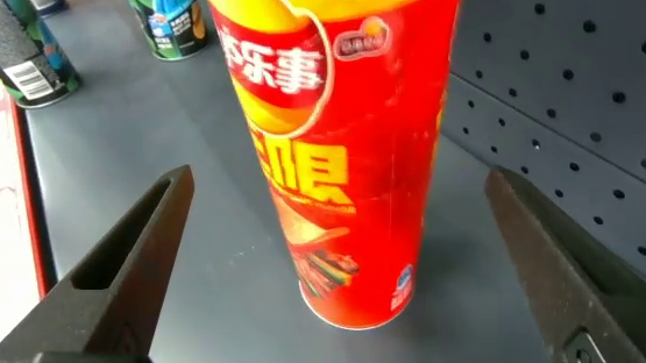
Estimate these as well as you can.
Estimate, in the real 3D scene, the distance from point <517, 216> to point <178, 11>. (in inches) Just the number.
15

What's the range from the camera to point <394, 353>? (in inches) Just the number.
8

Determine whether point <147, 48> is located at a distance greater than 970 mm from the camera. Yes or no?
no

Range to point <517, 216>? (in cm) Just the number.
11

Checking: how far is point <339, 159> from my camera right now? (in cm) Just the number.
11

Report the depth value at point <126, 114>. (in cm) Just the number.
37

